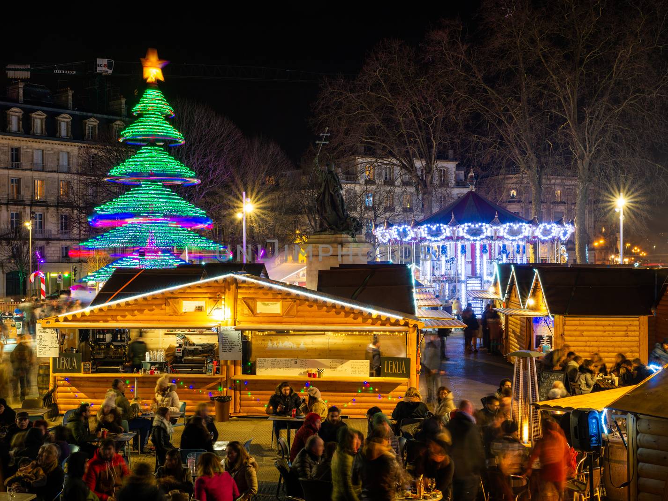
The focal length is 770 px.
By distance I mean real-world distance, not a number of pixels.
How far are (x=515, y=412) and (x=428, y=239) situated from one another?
1918 centimetres

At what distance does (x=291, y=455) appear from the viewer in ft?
31.2

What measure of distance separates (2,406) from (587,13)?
2493cm

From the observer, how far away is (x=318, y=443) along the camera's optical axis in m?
8.33

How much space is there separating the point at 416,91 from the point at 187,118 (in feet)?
43.7

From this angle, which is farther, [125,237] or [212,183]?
[212,183]

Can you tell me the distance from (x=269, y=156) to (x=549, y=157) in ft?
69.0

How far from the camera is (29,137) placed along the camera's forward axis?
58715mm

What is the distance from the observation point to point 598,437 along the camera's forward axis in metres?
9.27

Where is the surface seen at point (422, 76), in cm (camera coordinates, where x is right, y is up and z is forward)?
(375, 733, 3262)

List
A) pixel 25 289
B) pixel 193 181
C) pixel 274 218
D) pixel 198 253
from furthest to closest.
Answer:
pixel 25 289
pixel 274 218
pixel 198 253
pixel 193 181

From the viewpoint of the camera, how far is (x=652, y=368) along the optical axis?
1471cm

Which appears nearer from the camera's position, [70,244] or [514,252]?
[514,252]

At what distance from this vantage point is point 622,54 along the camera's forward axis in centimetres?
2854

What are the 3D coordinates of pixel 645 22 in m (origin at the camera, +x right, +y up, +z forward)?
(11.29, 8.26, 28.19)

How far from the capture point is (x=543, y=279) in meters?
18.6

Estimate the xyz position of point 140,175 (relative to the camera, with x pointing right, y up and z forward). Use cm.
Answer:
(-505, 197, 2011)

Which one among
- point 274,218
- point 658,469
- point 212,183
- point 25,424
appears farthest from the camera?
point 274,218

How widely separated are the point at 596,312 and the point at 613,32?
47.9 ft

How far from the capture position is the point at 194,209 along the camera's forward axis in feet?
69.1

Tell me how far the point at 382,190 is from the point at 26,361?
1569 inches

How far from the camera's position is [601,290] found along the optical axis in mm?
18364
